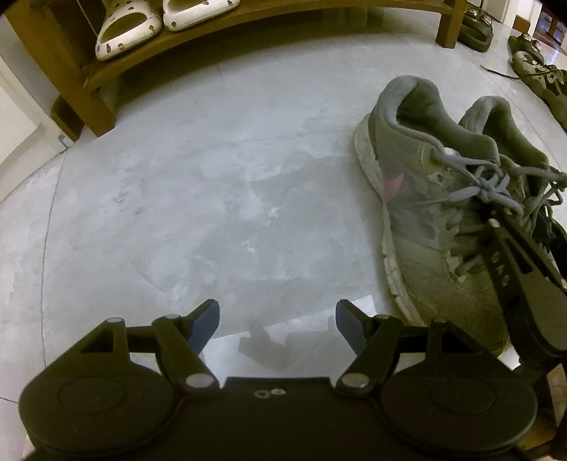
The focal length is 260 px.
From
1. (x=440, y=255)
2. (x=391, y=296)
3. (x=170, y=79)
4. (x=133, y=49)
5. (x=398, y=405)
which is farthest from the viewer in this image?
(x=170, y=79)

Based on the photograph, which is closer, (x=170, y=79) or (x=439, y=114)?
(x=439, y=114)

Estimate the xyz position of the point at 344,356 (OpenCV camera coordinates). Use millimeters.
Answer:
(51, 85, 184)

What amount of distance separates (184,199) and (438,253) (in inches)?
9.10

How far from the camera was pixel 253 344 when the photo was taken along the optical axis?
19.6cm

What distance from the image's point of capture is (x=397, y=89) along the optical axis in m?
0.17

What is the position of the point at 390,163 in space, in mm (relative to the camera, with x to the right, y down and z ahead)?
(82, -58, 175)

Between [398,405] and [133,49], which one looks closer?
[398,405]

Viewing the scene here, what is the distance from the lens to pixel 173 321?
0.321 feet

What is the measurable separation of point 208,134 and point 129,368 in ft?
0.93

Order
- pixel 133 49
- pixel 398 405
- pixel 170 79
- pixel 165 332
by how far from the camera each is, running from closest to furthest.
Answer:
pixel 398 405 < pixel 165 332 < pixel 133 49 < pixel 170 79

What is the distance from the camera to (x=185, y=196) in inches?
10.12

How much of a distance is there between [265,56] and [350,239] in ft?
1.09

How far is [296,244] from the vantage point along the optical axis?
22.3 centimetres

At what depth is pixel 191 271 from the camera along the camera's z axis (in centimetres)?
22.5

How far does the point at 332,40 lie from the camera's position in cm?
35.0

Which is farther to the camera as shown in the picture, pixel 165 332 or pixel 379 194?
pixel 379 194

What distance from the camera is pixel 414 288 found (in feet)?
0.58

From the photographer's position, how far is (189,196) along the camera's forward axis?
0.26 m

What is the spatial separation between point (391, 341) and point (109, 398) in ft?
0.28

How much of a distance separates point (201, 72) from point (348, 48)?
0.799 feet

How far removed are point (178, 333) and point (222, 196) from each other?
183mm

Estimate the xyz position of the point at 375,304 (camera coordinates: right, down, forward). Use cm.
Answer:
(7.7, 4.8, 19.6)
